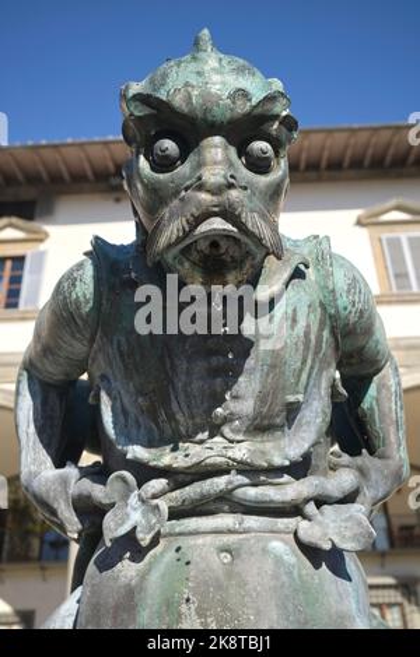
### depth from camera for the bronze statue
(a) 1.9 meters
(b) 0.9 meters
a

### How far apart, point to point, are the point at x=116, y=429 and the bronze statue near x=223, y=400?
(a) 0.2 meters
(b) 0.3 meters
a

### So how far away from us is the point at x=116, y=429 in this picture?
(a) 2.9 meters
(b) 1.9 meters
b

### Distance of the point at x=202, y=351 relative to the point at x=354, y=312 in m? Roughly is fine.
0.3 meters

